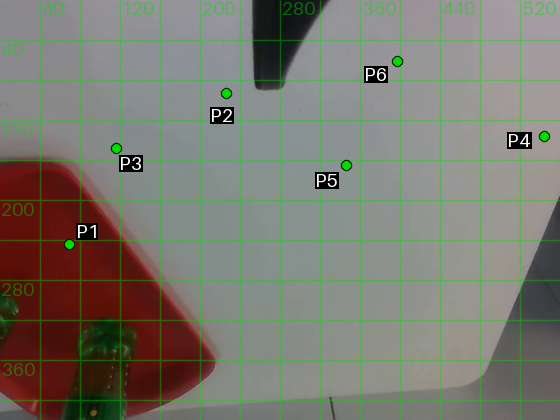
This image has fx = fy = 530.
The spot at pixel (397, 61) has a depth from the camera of 17 inches.
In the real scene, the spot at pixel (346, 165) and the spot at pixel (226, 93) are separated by 5 inches, point to point.
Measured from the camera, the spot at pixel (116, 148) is 18 inches away.
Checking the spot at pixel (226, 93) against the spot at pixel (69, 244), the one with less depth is the spot at pixel (226, 93).
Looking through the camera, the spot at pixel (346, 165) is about 19 inches away.
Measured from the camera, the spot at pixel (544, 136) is 19 inches away.
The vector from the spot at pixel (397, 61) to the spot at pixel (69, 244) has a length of 14 inches.
